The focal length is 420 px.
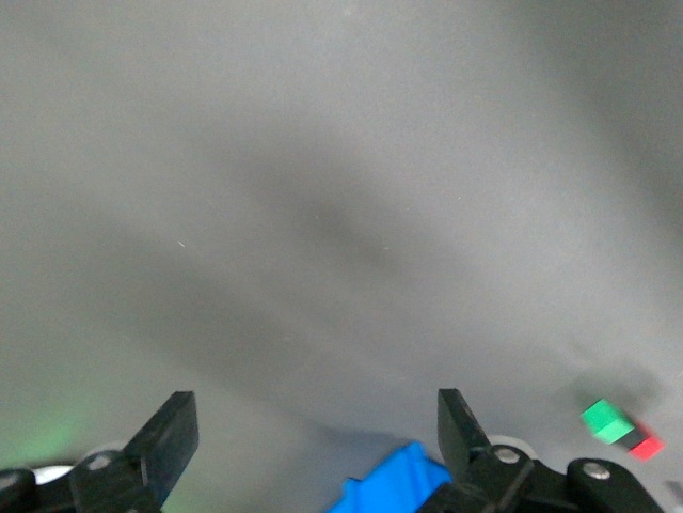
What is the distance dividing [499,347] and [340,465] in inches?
11.37

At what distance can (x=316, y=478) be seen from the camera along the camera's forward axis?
0.611 metres

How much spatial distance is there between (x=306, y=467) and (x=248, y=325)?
26.4 centimetres

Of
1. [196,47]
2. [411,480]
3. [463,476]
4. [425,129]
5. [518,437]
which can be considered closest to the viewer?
[463,476]

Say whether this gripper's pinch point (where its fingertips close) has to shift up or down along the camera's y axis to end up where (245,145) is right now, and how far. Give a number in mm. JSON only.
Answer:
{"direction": "up", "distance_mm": 169}

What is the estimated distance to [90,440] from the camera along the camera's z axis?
555mm

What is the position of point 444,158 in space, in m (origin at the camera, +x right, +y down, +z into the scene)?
(0.096, -0.098, 0.396)

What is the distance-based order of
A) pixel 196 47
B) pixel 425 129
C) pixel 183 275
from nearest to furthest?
pixel 196 47, pixel 425 129, pixel 183 275

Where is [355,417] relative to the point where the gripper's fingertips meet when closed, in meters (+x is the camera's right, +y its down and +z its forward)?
(0.025, 0.148, 0.391)

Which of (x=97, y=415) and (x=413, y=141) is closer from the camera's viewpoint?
(x=413, y=141)

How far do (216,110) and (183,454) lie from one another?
0.308 metres

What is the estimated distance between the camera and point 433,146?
0.390m

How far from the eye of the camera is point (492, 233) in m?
0.435

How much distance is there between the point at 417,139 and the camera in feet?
1.267

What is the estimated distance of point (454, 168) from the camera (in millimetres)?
401

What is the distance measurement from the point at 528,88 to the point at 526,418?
1.424ft

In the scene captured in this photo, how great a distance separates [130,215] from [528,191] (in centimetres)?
39.9

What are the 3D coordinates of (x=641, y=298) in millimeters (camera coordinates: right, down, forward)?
(350, 44, 483)

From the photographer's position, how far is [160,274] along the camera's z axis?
0.441 metres

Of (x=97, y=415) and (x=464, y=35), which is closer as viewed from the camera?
(x=464, y=35)

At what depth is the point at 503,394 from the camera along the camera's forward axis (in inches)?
21.58

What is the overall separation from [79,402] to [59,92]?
1.237 ft

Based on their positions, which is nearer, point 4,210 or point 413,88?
point 413,88

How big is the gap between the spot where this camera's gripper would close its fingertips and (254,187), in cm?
28.3

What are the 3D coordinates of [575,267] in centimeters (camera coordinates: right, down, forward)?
(25.8, 0.7, 46.0)

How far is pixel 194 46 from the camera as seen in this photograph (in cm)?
34.2

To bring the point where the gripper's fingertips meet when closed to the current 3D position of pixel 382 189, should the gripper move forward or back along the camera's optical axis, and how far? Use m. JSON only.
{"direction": "forward", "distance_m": 0.244}
